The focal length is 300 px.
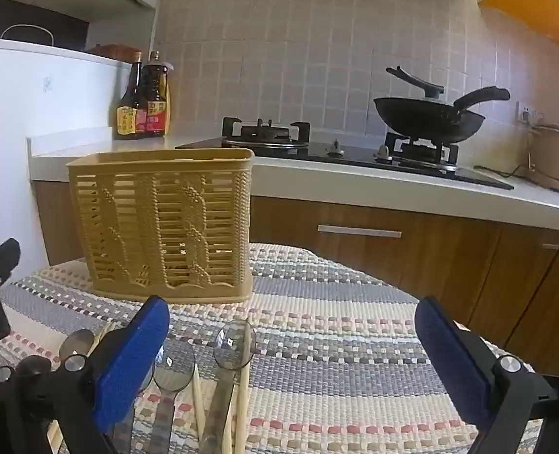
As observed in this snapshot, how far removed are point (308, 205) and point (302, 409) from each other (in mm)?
341

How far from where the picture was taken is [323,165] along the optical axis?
0.508m

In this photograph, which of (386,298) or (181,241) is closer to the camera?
(181,241)

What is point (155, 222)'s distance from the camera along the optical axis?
262mm

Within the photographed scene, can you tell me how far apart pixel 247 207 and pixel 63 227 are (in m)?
0.526

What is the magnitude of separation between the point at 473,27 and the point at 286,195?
3.568ft

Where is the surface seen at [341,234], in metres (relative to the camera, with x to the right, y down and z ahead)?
(0.104, 0.013, 0.503)

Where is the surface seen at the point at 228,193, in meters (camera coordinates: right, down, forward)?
(-0.046, -0.029, 0.263)

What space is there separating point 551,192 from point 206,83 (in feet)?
3.994

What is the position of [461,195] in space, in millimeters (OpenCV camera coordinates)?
(313, -54, 449)

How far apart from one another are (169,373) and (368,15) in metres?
1.145

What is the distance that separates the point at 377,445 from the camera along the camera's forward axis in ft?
0.504

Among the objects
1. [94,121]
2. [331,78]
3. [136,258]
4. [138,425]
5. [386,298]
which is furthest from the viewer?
[331,78]

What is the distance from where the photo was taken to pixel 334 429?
17.0 cm

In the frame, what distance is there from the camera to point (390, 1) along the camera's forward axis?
80.9 centimetres

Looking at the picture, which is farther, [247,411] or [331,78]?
[331,78]

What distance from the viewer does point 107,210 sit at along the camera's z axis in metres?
0.256

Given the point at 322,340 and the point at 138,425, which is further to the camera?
the point at 322,340

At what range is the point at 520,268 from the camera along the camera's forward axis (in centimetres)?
50.4

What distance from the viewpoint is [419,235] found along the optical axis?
1.628ft

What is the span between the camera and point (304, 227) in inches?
19.69

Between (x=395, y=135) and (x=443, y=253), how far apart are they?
379 millimetres

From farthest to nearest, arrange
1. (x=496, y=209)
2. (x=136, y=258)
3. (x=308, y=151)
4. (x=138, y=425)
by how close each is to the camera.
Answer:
(x=308, y=151) → (x=496, y=209) → (x=136, y=258) → (x=138, y=425)
